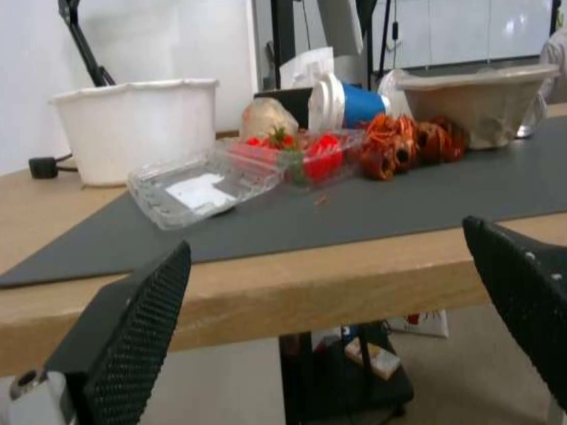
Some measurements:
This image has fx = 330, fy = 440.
Of the dark grey mat at 446,187 and the point at 422,333, the one sitting further away is the point at 422,333.
The image puts the point at 428,51 at a depth of 247.4 cm.
In this image, the depth of the point at 308,417 is roughly 103.3 cm.
The point at 518,331 and the point at 406,89 differ in depth, and the closer of them is the point at 518,331.
In the depth comparison of the point at 281,313 and the point at 553,11, the closer one is the point at 281,313.
